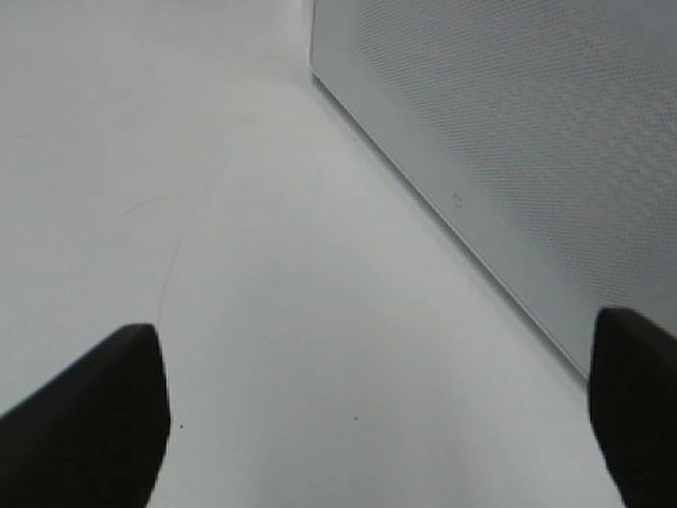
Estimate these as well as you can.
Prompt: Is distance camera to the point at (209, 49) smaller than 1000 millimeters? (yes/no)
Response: yes

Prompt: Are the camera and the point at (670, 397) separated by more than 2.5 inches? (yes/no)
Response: yes

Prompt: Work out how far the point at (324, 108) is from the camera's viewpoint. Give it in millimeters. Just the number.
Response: 520

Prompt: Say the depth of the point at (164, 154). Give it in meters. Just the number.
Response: 0.484

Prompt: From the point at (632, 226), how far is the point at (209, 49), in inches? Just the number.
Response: 14.6

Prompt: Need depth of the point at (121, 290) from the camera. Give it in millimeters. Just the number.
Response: 419

